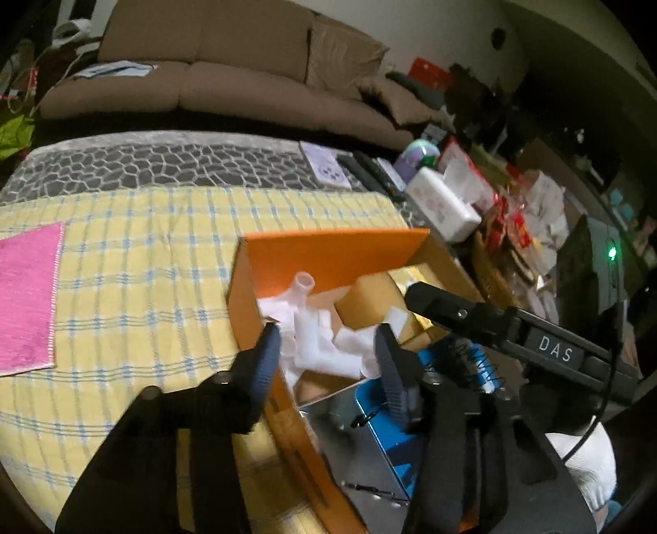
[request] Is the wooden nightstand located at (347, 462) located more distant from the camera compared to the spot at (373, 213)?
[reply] not visible
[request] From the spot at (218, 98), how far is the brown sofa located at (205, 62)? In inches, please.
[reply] 20.8 in
